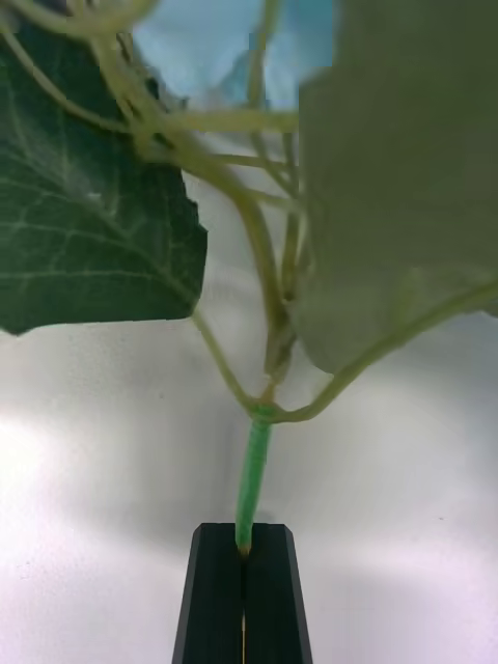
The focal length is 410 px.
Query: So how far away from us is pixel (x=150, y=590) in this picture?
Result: 0.115m.
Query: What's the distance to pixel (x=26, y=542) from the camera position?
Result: 0.107m.
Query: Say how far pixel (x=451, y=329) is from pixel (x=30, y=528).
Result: 0.122m.
